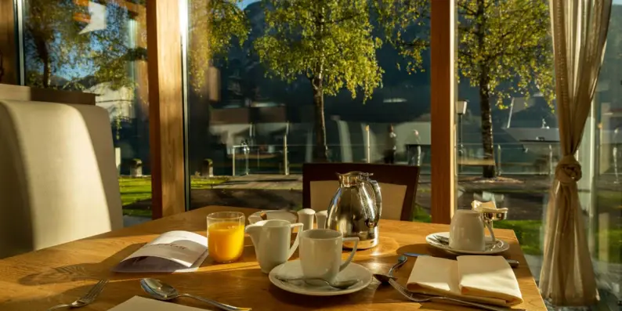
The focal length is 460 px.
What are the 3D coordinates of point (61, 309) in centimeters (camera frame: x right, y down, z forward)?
(-44, 28, 82)

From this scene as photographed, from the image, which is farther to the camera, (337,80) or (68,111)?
(337,80)

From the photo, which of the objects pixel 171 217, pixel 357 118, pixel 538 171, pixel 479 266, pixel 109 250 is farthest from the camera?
pixel 357 118

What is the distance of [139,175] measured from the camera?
3.63 meters

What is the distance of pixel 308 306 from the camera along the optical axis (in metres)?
0.82

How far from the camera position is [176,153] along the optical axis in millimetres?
3342

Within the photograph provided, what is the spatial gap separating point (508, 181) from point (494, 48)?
75 cm

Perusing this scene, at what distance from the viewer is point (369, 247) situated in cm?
123

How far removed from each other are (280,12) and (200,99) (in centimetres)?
88

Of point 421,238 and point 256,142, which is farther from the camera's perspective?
point 256,142

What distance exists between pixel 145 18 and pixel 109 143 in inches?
72.4

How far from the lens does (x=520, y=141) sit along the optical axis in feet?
8.52

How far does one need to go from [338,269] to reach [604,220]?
2.09 metres

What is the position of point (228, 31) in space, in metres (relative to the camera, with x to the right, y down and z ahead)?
(-0.62, -0.93, 3.46)

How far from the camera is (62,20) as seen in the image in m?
3.84

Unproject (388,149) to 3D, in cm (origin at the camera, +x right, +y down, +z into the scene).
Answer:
(50, -4, 298)

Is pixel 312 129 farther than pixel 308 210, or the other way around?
pixel 312 129

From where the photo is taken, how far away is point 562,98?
7.39ft

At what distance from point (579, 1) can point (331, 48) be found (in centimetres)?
149

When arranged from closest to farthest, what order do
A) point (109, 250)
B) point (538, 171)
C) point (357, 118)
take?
1. point (109, 250)
2. point (538, 171)
3. point (357, 118)

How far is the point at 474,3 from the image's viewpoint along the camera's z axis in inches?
101

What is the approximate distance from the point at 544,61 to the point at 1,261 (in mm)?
2512

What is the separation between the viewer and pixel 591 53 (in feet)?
7.18
